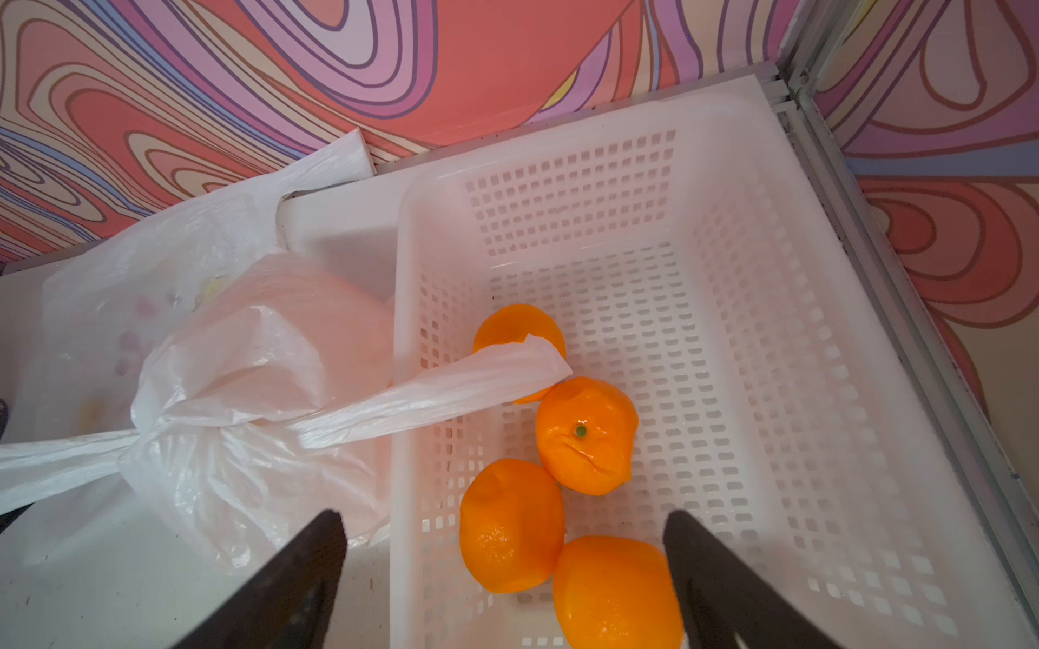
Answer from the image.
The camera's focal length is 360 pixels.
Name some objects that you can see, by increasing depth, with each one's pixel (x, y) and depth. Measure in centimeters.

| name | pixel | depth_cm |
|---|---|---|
| white plastic bag | [250, 420] | 19.1 |
| orange fruit | [609, 592] | 20.1 |
| orange fruit | [511, 528] | 22.0 |
| orange fruit | [586, 427] | 24.7 |
| orange fruit | [513, 323] | 28.6 |
| white plastic basket | [686, 260] | 32.7 |
| white plastic bag | [104, 311] | 48.5 |

